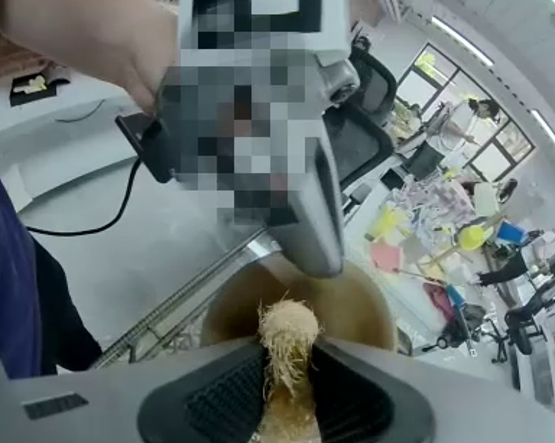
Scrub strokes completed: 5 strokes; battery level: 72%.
Any idea how far the surface at (455,188) is from the fibre scrubber seen at (288,341)? [meters]
=> 2.592 metres
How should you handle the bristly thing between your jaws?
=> Grip it firmly without crushing the bristles.
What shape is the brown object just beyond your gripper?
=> Round.
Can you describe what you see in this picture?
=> A gripper holds a tan, bristly object in front of a round brown object, with a hand and a partly pixelated device above and a cluttered table and office chair in the background.
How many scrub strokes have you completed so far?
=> I have completed 5 strokes.
Say how far the surface at (217,181) is from the surface at (406,100). [meters]
=> 5.193 metres
